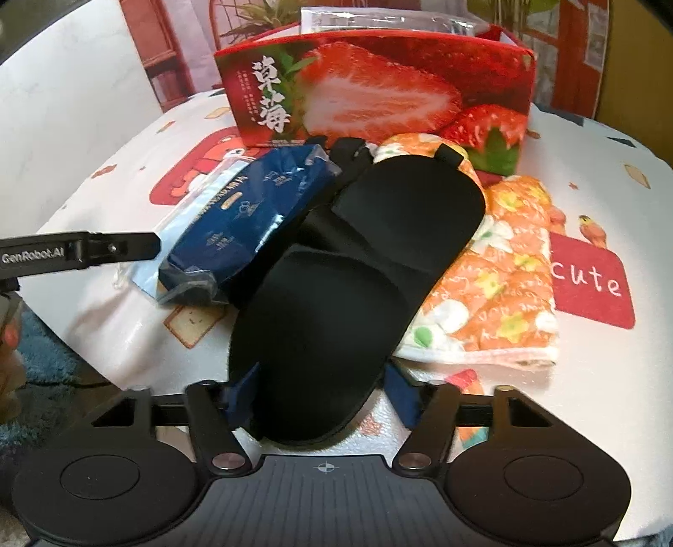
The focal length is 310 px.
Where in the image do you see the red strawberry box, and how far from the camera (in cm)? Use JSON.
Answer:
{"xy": [380, 92], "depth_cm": 24.9}

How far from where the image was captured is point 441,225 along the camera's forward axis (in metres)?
0.188

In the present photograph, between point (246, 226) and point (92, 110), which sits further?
point (92, 110)

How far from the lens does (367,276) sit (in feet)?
0.548

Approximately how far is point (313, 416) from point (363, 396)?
0.084ft

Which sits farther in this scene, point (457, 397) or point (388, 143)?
point (388, 143)

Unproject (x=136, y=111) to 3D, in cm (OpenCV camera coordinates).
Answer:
(-76.5, -65.0, 93.8)

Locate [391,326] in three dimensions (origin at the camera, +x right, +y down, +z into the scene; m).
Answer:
(0.027, 0.026, 0.155)

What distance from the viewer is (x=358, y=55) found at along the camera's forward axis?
0.226 meters

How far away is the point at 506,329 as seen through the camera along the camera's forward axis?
0.147 m

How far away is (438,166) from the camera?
0.211 m

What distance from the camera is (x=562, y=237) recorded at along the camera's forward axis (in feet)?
0.692

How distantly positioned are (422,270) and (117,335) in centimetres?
22.7

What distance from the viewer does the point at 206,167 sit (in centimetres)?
34.5

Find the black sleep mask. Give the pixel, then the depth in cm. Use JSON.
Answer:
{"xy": [358, 270], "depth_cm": 16.8}

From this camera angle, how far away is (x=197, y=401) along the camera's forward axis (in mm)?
76

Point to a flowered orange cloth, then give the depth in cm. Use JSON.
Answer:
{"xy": [506, 274], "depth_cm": 17.2}

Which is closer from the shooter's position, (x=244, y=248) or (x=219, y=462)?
(x=219, y=462)

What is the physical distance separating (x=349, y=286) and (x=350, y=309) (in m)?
0.012

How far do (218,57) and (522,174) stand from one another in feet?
1.089
